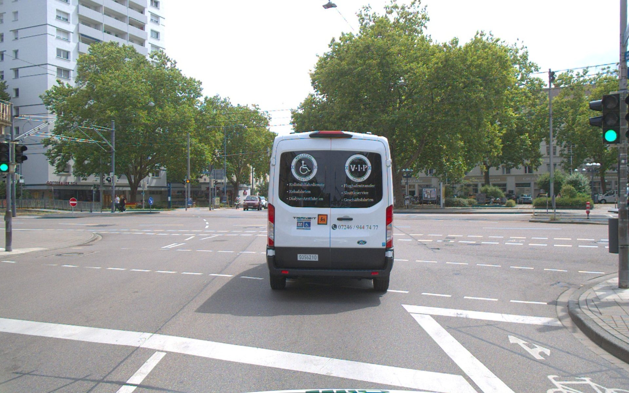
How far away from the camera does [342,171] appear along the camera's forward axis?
7713 mm

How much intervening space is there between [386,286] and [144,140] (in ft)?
213

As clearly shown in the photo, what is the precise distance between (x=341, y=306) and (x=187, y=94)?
74.9 meters

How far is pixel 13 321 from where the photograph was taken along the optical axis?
6.76 m

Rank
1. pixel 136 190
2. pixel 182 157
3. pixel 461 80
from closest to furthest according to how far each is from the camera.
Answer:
pixel 461 80, pixel 182 157, pixel 136 190

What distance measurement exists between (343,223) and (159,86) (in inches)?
2669

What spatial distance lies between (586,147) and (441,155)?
21.7m

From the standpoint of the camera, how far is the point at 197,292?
8.54 meters

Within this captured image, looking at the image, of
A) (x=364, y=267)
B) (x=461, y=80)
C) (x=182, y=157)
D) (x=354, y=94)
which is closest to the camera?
(x=364, y=267)

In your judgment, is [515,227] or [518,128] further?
[518,128]

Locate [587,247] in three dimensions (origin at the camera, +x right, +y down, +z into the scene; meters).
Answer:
(7.37, 1.43, 14.55)

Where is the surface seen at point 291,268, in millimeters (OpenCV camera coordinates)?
(-411, 1023, 7610)

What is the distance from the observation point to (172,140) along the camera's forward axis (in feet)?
226

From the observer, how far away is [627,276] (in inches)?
400

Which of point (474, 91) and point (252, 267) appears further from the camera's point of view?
point (474, 91)

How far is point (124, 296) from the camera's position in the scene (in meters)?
8.31

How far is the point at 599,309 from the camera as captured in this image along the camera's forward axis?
272 inches

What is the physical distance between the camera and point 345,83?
49.3m

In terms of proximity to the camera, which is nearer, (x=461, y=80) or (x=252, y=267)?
(x=252, y=267)

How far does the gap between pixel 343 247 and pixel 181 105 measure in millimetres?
68776

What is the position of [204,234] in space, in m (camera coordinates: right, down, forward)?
(-4.59, 1.56, 21.02)

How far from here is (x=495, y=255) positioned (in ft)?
44.3

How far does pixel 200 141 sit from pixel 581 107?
52101mm
